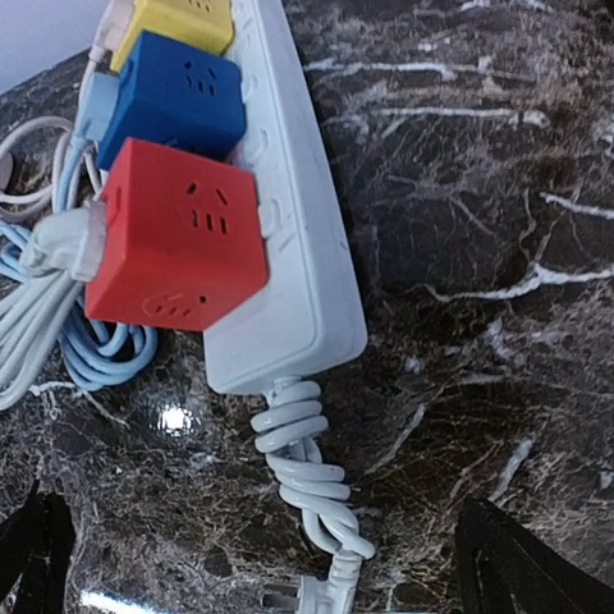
If the arm is centered on the red socket cube seen at (182, 230) and needs to be centered on the white plug seen at (67, 237), does it move left or right in the camera view?
Left
Counting sideways only, which of the red socket cube seen at (182, 230) or the white plug seen at (67, 237) sits farther from the left side of the frame?
The red socket cube
